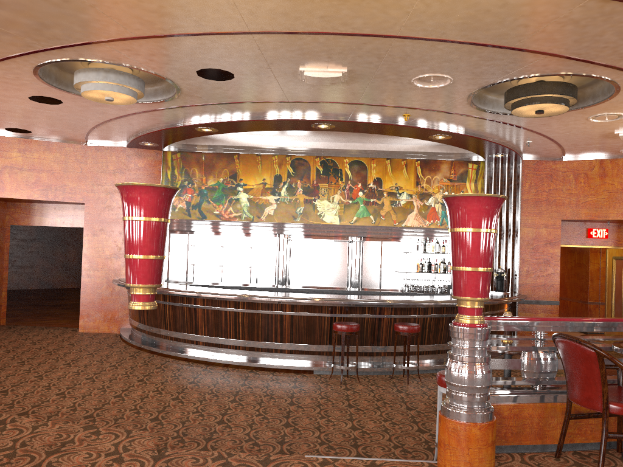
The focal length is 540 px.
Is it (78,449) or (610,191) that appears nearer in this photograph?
(78,449)

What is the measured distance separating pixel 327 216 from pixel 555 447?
7.27m

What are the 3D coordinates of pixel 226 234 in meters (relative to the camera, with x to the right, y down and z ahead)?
(-1.69, -0.13, 10.69)

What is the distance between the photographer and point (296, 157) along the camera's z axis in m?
10.5

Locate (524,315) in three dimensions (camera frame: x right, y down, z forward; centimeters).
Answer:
(398, 140, 1006)

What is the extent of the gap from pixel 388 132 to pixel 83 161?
232 inches

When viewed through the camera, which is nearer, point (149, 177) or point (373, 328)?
point (373, 328)

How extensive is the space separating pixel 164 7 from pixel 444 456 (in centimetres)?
393

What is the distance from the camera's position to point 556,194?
10102 mm

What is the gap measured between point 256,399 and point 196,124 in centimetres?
433

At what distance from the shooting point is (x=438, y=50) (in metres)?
5.09

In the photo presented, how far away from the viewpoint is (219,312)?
25.6 feet

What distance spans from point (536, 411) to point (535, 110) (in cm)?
407

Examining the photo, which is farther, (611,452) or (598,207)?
(598,207)

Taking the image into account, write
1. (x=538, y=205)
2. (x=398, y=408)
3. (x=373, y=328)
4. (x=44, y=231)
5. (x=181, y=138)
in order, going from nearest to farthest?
(x=398, y=408)
(x=373, y=328)
(x=181, y=138)
(x=538, y=205)
(x=44, y=231)

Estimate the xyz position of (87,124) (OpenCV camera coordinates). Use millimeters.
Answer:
(-3628, -1889, 8730)

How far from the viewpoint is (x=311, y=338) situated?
752 centimetres

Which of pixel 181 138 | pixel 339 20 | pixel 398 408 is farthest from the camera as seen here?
pixel 181 138

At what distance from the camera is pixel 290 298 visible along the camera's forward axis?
7.31 m

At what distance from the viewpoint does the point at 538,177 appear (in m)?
10.1

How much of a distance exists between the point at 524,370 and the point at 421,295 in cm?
657

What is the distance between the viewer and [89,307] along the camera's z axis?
403 inches

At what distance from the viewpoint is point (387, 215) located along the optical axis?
10.4m
